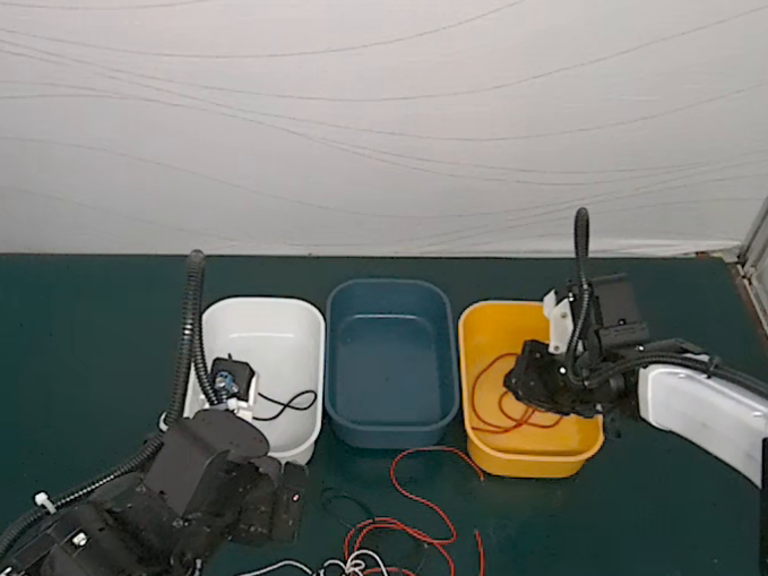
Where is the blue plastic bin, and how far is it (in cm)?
(394, 349), 112.8 cm
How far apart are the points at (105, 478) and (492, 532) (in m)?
0.540
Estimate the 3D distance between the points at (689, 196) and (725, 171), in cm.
5.6
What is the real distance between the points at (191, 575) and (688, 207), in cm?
93.9
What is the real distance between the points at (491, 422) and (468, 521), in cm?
14.6
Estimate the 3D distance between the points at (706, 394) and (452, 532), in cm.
38.5
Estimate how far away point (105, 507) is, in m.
0.558
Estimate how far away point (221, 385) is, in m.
0.623
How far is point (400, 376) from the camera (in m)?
1.089
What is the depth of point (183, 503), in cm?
53.9
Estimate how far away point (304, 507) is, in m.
0.678
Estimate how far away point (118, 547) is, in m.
0.523
